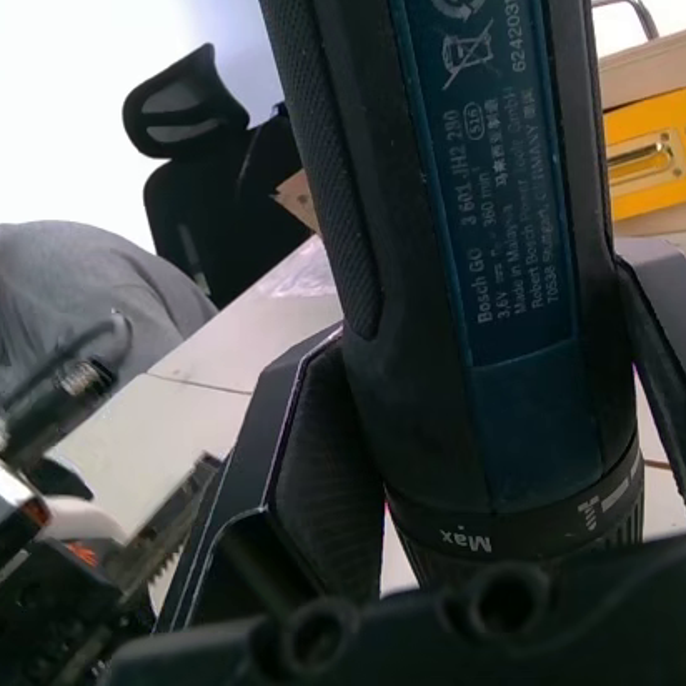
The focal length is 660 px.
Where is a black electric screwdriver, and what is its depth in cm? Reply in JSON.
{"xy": [428, 10], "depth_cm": 5.7}
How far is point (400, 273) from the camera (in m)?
0.065
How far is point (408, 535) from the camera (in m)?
0.084
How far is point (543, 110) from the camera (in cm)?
6.2
